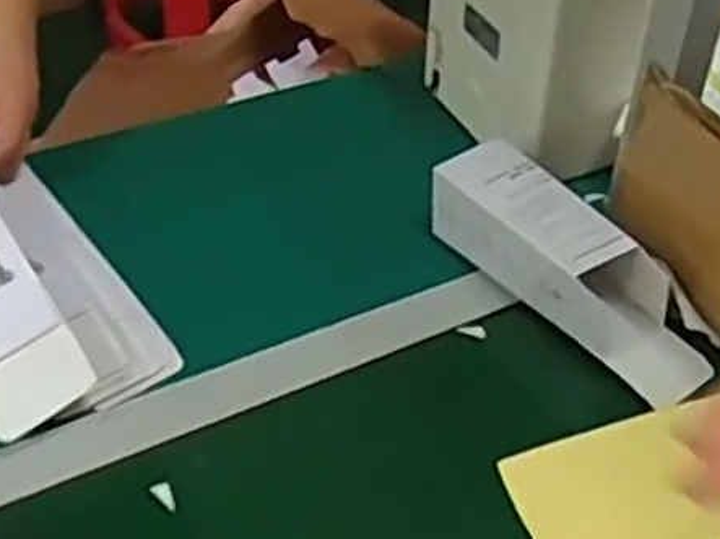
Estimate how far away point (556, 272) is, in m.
0.79
